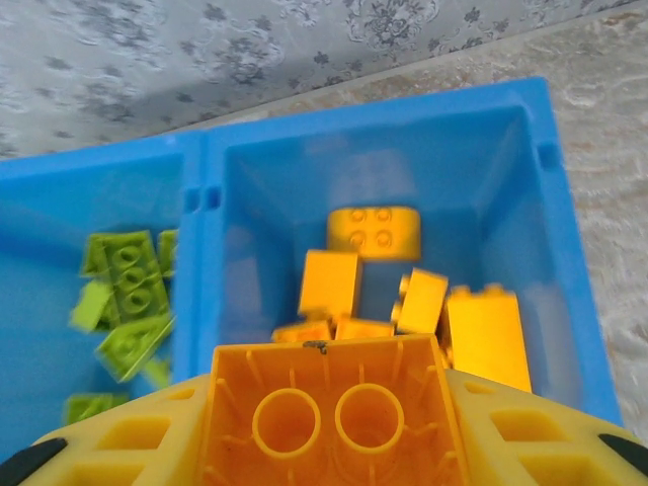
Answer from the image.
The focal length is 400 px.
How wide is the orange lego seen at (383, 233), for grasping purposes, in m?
Measured across, the orange lego seen at (383, 233) comes to 0.034m.
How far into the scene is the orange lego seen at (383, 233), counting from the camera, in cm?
The orange lego seen at (383, 233) appears at a camera distance of 25.1cm.
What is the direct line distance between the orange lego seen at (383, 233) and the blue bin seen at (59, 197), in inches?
Measured in 3D, the distance from the orange lego seen at (383, 233) to the blue bin seen at (59, 197) is 7.6in.
